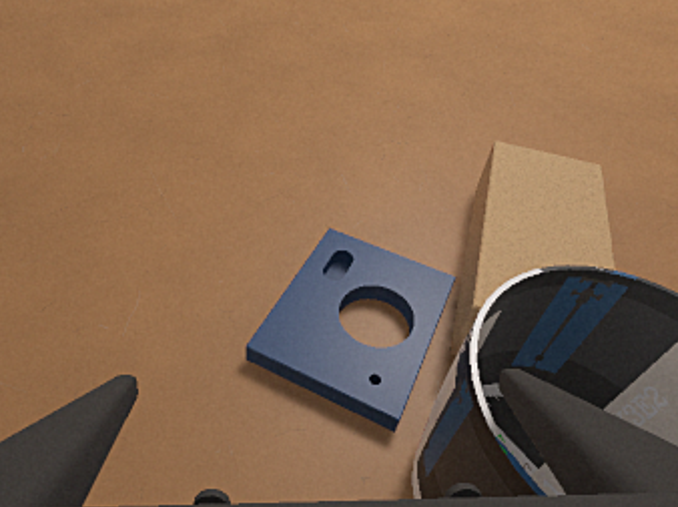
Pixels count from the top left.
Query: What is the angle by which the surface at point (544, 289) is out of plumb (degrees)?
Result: 0 degrees
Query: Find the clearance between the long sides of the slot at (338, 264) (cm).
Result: 1.2cm
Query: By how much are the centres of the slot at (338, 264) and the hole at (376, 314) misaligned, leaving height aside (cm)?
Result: 3.6cm
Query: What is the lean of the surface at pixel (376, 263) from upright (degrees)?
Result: 90 degrees
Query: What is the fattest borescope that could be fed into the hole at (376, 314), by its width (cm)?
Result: 3.7cm
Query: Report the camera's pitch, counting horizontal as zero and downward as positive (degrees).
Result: 46 degrees
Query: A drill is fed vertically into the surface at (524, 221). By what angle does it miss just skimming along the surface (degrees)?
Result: 90 degrees
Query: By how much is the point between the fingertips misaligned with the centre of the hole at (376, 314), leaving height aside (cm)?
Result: 8.6cm
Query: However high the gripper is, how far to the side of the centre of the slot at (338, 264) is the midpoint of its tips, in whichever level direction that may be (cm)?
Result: 11.1cm
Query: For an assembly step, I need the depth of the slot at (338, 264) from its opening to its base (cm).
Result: 0.9cm
